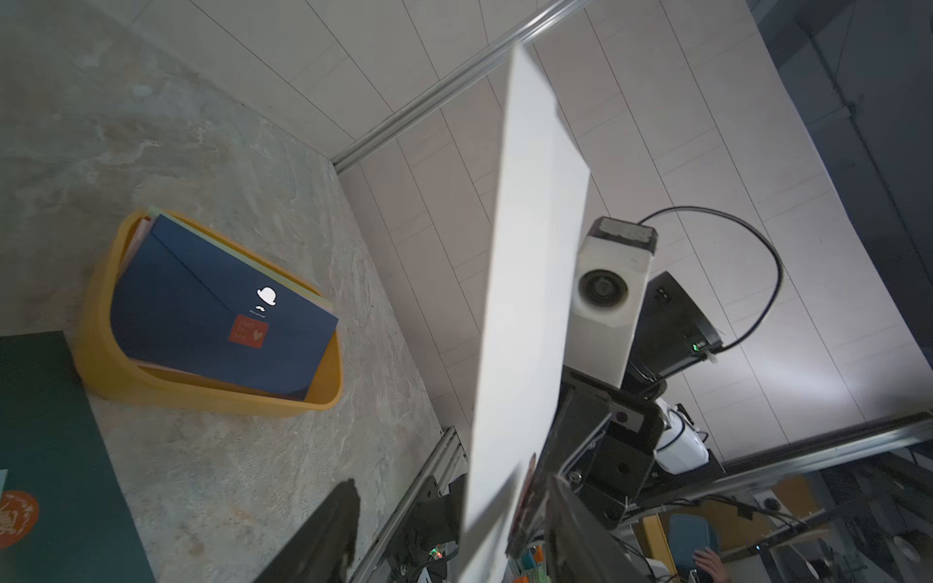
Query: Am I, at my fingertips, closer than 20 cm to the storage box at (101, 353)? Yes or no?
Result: no
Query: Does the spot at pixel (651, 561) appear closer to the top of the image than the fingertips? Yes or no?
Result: No.
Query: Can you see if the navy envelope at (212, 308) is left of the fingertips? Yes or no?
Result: yes
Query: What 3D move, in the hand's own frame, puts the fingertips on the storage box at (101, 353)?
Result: Move the gripper 25.0 cm left, 4.5 cm down and 12.7 cm forward.
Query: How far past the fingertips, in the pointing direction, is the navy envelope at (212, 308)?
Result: Roughly 21.2 cm ahead of the tips.
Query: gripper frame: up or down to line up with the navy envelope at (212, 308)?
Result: It's down.
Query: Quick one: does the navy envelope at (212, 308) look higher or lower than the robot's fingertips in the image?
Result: In the image, the navy envelope at (212, 308) appears higher than the robot's fingertips.
